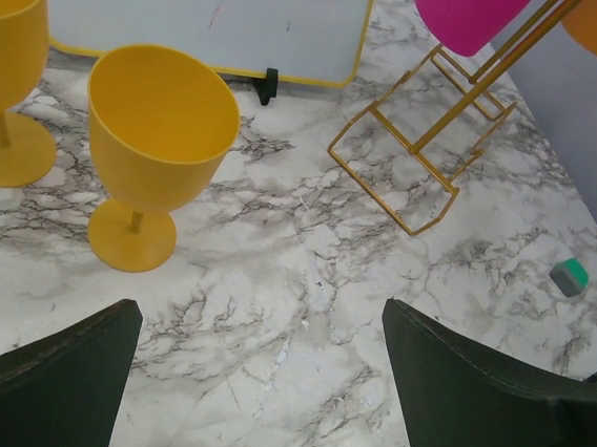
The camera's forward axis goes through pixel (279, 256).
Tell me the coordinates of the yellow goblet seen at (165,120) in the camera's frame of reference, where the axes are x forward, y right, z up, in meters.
(0.278, -0.078, 0.093)

